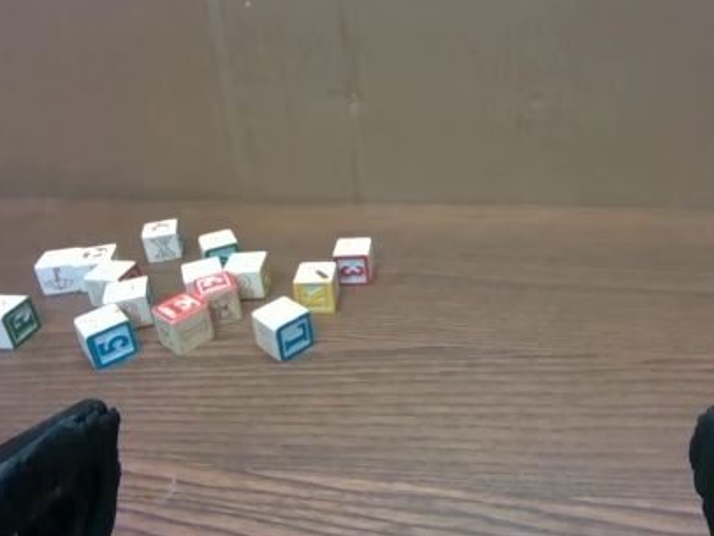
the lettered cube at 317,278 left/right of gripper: left
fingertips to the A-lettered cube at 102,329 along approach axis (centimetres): 25.9
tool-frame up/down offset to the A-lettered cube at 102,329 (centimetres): 16.2 down
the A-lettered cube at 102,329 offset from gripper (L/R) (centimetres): 22.6 to the left
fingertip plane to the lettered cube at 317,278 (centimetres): 31.4
